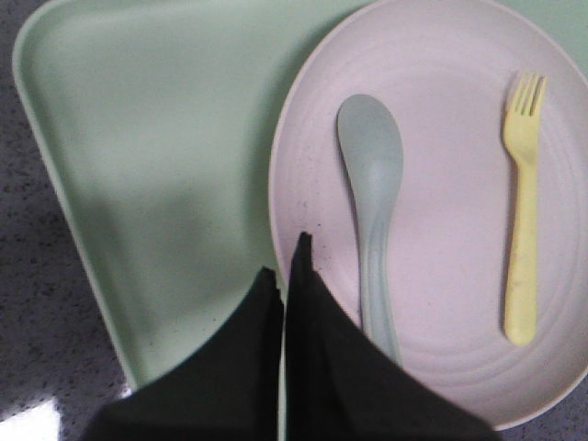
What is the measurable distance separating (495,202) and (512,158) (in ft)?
0.106

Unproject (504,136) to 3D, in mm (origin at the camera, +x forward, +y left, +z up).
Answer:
(274, -127, 39)

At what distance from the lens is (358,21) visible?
0.218 m

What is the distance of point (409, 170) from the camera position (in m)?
0.251

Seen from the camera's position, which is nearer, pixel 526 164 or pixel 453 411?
pixel 453 411

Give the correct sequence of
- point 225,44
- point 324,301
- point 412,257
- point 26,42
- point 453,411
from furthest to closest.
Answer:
point 412,257 > point 225,44 > point 26,42 > point 324,301 > point 453,411

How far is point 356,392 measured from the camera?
0.213 feet

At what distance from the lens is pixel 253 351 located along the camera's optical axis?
77 mm

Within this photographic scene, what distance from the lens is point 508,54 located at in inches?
10.69

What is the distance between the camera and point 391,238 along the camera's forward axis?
0.243 metres

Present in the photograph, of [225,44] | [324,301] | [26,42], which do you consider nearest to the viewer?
[324,301]

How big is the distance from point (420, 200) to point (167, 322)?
0.147 metres

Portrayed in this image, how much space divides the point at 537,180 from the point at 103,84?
0.257 m

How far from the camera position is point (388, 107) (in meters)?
0.249

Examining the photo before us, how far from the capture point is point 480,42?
266 millimetres

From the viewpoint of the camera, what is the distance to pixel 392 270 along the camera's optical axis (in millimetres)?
240

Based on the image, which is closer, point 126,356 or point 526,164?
point 126,356

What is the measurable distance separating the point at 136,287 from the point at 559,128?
26.3cm

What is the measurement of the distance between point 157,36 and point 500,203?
8.41 inches

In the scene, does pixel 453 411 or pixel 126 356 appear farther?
pixel 126 356

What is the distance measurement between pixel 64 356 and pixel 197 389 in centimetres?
15.1

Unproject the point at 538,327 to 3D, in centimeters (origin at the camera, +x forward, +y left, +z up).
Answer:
(26.4, -14.2, -7.4)

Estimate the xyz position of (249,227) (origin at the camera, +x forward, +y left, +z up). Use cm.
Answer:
(21.8, 2.2, -1.3)
